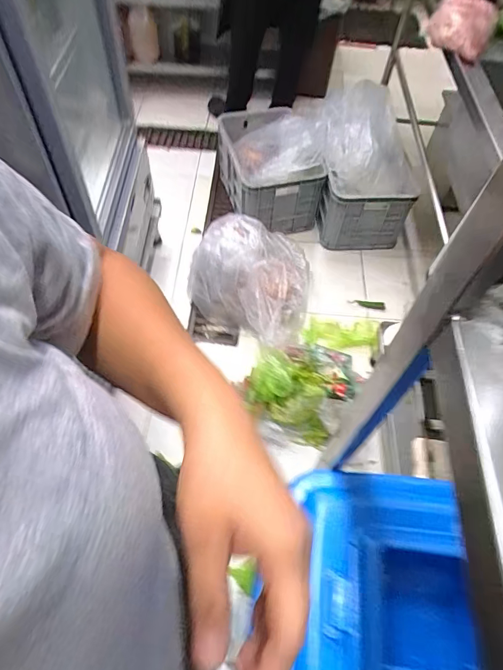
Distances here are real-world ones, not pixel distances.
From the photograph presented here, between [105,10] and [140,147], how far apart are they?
1.328 ft

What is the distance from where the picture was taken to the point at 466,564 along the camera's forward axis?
1.663 feet

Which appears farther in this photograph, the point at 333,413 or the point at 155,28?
the point at 155,28

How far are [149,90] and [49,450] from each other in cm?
273.4

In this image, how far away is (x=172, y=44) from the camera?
6.611 feet

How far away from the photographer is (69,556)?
0.162 m

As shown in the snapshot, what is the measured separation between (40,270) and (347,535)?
481mm

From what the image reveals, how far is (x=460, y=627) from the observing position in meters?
0.496

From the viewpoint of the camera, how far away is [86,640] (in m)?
0.174

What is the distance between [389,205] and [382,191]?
10.3 cm

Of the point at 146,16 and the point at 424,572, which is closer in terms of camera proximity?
the point at 424,572

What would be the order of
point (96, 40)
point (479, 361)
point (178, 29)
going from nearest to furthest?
point (479, 361)
point (96, 40)
point (178, 29)

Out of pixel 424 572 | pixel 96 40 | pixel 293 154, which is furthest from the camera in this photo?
pixel 293 154

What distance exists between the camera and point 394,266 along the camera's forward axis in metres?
2.066

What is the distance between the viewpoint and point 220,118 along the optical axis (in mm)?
2064

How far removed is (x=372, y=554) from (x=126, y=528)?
0.423 metres

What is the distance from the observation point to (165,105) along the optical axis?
2.425m

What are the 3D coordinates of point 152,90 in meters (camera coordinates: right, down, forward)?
(-0.566, -1.397, 2.441)

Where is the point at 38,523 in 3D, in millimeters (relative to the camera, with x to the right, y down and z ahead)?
(-80, 71, 161)

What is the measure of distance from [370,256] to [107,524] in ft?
6.585

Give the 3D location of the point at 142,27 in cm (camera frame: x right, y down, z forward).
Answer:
(-53.5, -150.8, 209.1)

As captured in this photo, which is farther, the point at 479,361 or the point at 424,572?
the point at 424,572

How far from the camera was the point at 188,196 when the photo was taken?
2.015 meters
